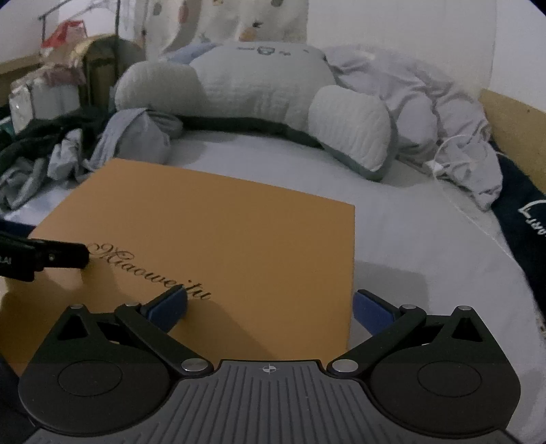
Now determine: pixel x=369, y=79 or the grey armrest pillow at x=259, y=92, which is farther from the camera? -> Pixel x=369, y=79 is further.
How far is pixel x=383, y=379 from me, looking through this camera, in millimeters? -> Depth: 48 millimeters.
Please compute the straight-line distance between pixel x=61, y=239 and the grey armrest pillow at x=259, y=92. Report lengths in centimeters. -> That's roughly 58.5 centimeters.
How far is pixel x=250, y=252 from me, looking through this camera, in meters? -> About 0.186 meters from the camera.
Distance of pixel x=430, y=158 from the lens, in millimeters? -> 677 millimeters or so.
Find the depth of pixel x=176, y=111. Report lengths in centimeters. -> Estimated at 62.1 centimeters.
